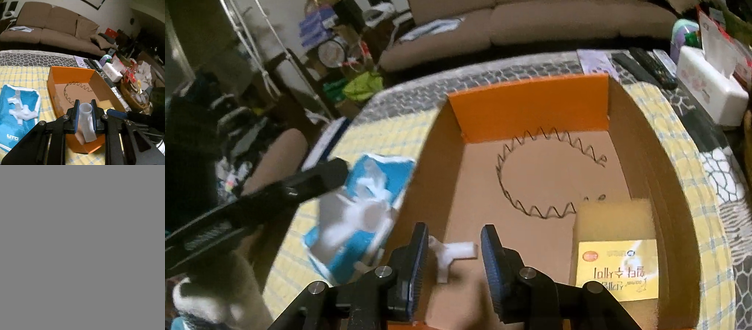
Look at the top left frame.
The orange cardboard box at 71,75 is at a depth of 35.1 cm.
The yellow checked cloth at 22,76 appears at a camera distance of 27.1 cm.
As far as I can tell, the counter at 35,58 is 39.3 cm from the camera.
Going straight from the counter at 35,58 to pixel 119,110 covers 52.9 cm.
